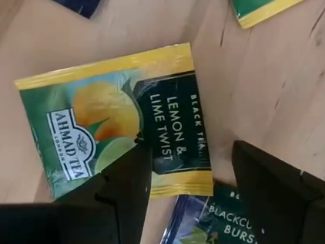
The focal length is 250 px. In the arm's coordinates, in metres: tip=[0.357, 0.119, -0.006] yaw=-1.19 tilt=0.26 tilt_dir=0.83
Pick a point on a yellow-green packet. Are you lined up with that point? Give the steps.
Yellow-green packet: at (119, 130)
Where the gripper would land: (196, 149)
Offset right in the image ~ -0.034 m
Offset up in the image ~ 0.007 m
Image right, in the arm's axes = (cos(yaw), sin(yaw)) = (cos(-1.19), sin(-1.19)) = (0.372, -0.928)
Image up, in the arm's axes = (-sin(yaw), cos(yaw)) = (0.928, 0.372)
Move = offset right * image right + offset up * image up = -0.034 * (0.372, -0.928) + 0.007 * (0.928, 0.372) = (-0.006, 0.034) m
Goal = tip + move = (0.357, 0.119) + (-0.006, 0.034) = (0.351, 0.153) m
Distance to move = sqrt((-0.006)**2 + 0.034**2) = 0.035 m
Lined up (within 0.02 m)? 0.035 >= 0.02, so no
